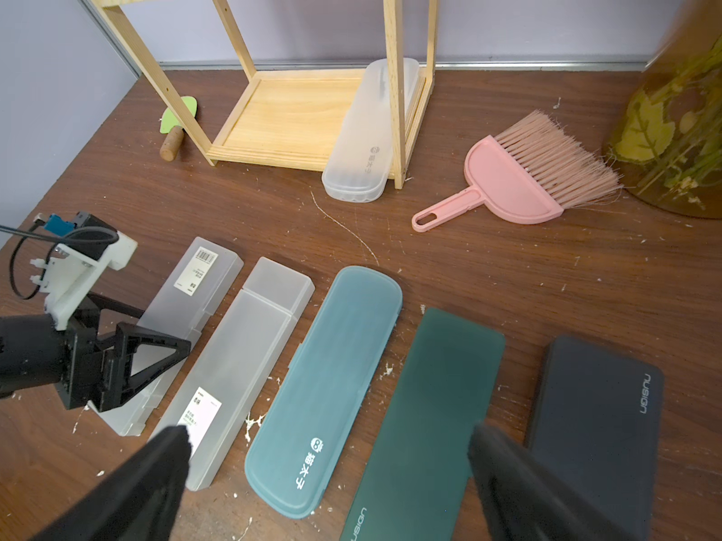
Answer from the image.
Compared to 40 mm, is the teal case seen at (296, 447) wider?
Yes

How far from the camera would you say the teal case seen at (296, 447) is? Give it in mm. No need to be exact.
Around 271 mm

What is the depth value of the green case seen at (416, 472)? Give it in mm. No need to be exact.
Around 237 mm

Estimate the true distance between the green case seen at (416, 472) and the teal case seen at (296, 447). Give it in mm. No need to be exact.
Around 102 mm

What is the distance between the camera and the black case seen at (597, 410)? Give it in mm. No need to be exact.
Around 224 mm

